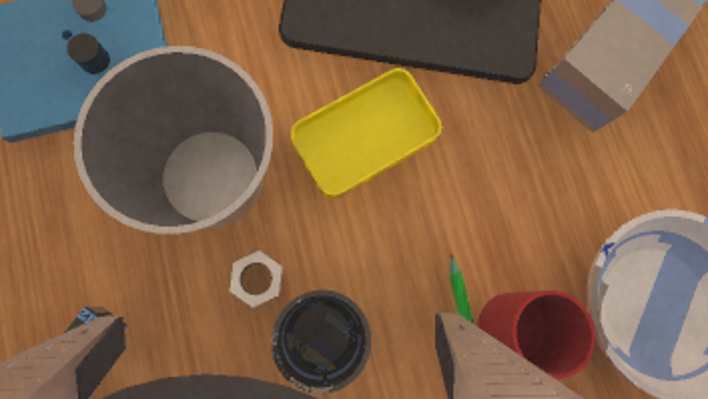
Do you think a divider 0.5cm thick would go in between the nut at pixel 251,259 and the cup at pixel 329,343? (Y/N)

Y

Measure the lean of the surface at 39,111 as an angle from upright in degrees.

90

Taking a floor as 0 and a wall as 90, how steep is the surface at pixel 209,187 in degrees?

0

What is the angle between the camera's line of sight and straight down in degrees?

10

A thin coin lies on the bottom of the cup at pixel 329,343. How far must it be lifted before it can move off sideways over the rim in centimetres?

5.2

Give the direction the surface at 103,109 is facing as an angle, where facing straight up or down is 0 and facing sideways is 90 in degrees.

81

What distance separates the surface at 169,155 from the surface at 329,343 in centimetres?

13.6

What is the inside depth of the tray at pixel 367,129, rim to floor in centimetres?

1.1

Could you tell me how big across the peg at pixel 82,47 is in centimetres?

1.6

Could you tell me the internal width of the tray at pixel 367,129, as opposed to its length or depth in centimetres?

4.5

